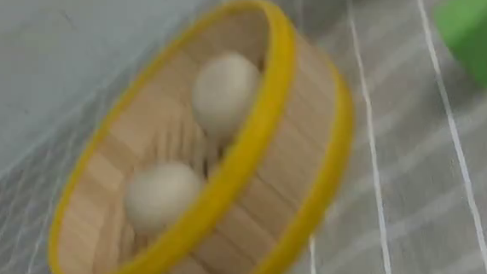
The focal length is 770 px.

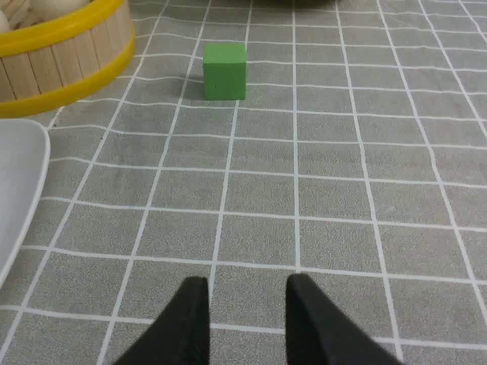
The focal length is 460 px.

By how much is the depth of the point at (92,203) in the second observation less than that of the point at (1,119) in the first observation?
20.0 inches.

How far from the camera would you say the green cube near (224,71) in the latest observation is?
13.9 inches.

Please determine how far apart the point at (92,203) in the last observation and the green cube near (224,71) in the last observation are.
5.7 inches.

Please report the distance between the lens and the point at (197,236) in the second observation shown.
10.6 inches.

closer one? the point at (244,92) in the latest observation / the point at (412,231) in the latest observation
The point at (412,231) in the latest observation.

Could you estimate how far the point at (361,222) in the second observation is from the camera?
11.1 inches.

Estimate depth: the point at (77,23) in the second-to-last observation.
28.8 inches.

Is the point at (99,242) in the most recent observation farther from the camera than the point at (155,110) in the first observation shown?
No.

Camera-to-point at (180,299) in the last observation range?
4.0 inches.

